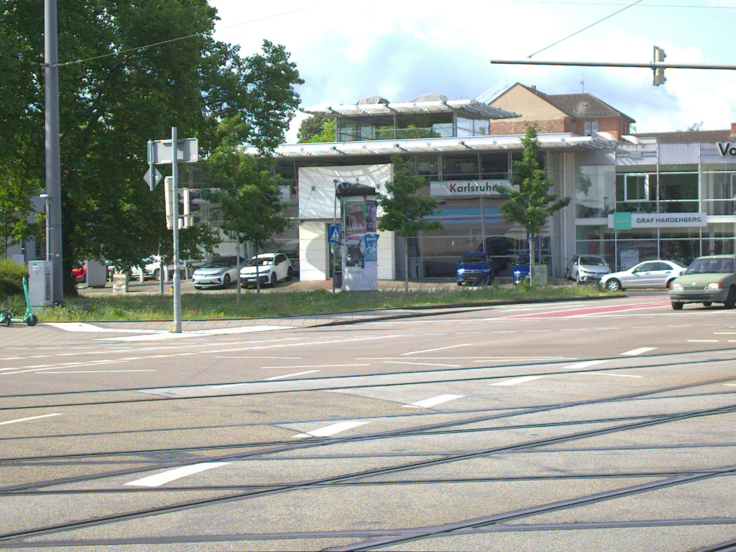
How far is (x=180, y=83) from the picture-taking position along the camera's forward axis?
5647cm

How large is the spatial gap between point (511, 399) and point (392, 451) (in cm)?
451

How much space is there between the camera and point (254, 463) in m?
11.8

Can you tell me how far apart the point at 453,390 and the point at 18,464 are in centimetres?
698

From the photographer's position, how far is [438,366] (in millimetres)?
22050

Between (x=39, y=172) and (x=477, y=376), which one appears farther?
(x=39, y=172)

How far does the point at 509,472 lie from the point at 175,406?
20.2 feet

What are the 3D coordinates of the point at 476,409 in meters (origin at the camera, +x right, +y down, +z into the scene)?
(1.09, 1.34, 15.90)

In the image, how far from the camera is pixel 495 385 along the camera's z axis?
1877 centimetres

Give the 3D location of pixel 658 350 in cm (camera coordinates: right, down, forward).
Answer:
(462, 118, 2513)

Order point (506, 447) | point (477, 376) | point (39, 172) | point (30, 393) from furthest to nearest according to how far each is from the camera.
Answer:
point (39, 172), point (477, 376), point (30, 393), point (506, 447)

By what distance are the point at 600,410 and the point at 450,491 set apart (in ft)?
18.3

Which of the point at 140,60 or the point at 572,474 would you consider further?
the point at 140,60

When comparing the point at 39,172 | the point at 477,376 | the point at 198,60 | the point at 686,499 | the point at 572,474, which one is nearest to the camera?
the point at 686,499

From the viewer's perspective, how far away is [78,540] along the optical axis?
864 centimetres

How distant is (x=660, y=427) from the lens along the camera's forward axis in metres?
14.0

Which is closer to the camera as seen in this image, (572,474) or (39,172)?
(572,474)

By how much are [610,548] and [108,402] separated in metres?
9.96

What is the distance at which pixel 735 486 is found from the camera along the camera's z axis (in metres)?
10.3

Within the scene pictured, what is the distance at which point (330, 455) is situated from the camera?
40.2 ft

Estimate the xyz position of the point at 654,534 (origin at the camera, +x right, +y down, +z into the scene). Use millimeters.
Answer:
(1566, 1402, 8650)

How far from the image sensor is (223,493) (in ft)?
33.7

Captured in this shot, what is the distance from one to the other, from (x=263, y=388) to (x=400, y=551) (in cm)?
1090
